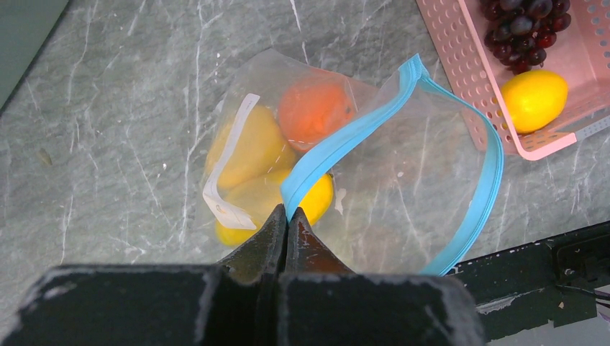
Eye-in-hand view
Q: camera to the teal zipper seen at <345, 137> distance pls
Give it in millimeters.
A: Estimated at 135 mm.
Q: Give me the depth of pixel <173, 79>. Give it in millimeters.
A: The depth is 359 mm.
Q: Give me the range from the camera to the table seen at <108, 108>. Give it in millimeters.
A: The table seen at <108, 108> sits about 354 mm away.
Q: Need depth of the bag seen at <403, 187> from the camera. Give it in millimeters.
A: It's about 394 mm away.
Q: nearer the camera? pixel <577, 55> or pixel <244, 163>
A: It's pixel <244, 163>.
